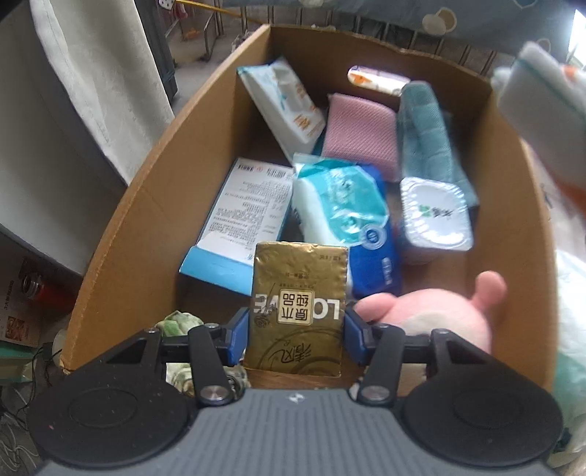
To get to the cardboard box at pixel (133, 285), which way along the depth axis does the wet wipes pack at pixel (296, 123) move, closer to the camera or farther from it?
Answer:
Closer
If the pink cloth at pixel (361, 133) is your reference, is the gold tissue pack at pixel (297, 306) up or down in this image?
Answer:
Down
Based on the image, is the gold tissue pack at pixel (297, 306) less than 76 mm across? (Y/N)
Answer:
Y
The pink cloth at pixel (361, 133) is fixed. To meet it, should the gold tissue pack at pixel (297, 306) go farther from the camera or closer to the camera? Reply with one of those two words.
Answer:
Farther
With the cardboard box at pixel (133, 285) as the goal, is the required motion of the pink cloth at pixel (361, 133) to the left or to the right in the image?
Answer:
Left
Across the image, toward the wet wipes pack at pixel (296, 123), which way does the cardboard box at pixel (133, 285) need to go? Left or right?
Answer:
Right
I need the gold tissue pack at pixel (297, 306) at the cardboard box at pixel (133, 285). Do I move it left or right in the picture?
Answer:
Left
